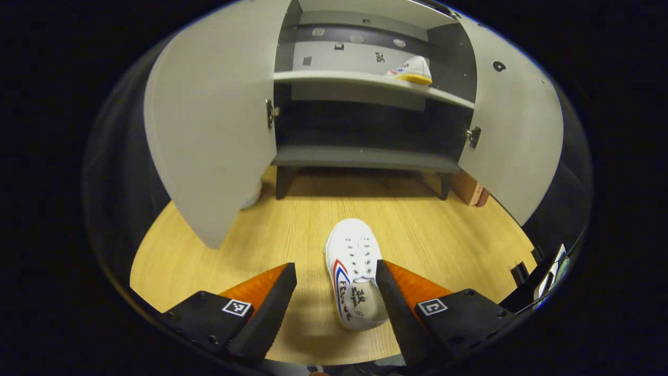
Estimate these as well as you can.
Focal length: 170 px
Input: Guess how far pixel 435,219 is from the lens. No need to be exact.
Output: I'd estimate 38cm.
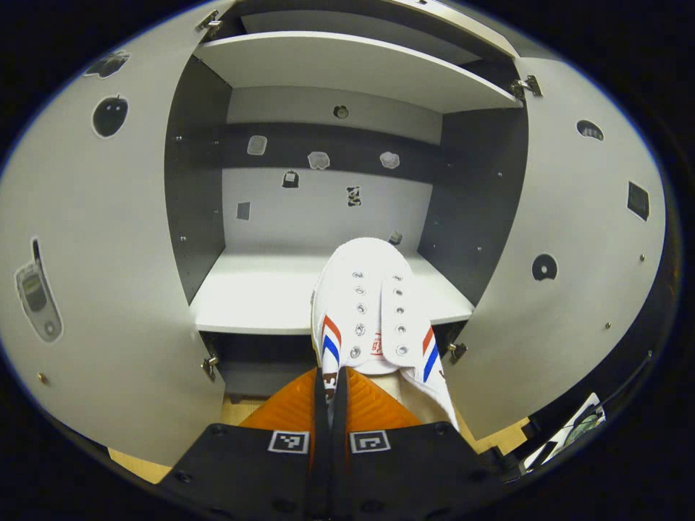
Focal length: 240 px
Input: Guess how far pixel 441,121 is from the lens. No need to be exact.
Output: I'd estimate 47cm.
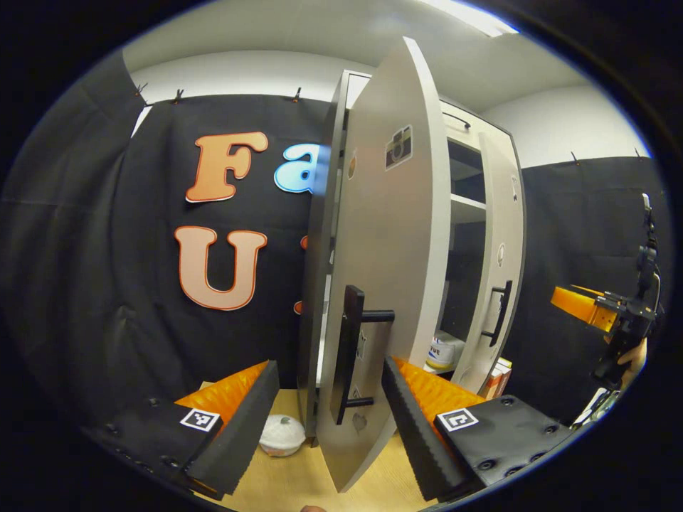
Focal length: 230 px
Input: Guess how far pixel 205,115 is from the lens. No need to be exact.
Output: I'd estimate 59cm.
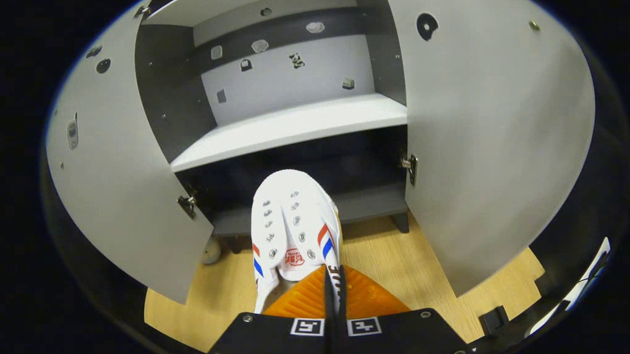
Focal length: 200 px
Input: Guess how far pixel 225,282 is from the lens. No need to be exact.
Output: I'd estimate 42cm.
